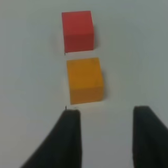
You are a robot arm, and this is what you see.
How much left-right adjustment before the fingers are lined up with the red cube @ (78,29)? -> Left by 1.4 centimeters.
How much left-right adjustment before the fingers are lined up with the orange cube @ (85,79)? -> Left by 0.6 centimeters.
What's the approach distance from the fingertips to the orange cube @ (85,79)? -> 21.8 centimeters.
